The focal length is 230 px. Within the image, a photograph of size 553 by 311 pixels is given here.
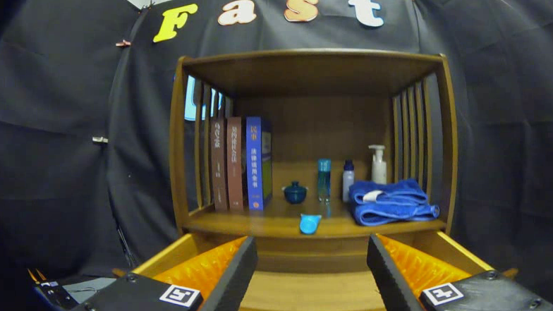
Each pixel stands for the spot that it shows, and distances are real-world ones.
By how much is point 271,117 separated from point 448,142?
0.533 metres

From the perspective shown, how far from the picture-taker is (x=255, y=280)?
36.8 cm

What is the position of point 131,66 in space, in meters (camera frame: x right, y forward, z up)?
(-1.019, 1.230, 0.659)

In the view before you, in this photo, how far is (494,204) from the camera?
0.631 m

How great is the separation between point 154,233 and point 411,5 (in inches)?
90.74

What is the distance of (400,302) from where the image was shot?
6.6cm

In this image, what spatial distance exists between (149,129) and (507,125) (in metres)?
1.755

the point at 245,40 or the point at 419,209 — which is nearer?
the point at 419,209

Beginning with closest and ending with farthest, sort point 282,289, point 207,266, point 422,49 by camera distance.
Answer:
point 207,266, point 282,289, point 422,49

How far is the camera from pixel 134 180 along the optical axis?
1.192 m

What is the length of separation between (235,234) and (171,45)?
4.497 feet

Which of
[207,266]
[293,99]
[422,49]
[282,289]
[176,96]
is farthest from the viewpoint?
[422,49]

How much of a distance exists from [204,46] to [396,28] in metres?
1.132

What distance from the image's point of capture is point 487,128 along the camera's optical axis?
691 millimetres

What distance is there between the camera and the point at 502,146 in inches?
23.78

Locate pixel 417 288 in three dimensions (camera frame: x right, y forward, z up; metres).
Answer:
(0.056, 0.068, -0.067)

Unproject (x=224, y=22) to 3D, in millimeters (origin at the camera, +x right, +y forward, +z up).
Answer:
(-353, 1164, 908)

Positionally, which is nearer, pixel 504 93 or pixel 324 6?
pixel 504 93

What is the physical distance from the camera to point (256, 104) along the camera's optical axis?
2.460 feet

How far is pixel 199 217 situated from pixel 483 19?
56.31 inches

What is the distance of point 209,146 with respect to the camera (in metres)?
0.582

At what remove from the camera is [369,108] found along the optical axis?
2.283 ft

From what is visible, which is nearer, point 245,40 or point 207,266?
point 207,266
